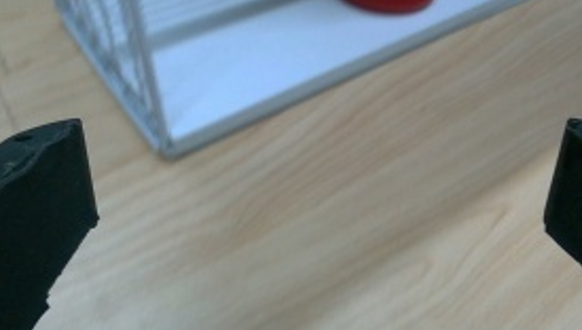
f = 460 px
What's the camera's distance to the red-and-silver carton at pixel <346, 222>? no red-and-silver carton in this image
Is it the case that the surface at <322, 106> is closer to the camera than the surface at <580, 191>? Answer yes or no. no
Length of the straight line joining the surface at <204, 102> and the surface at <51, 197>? 15.5 cm
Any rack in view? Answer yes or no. yes
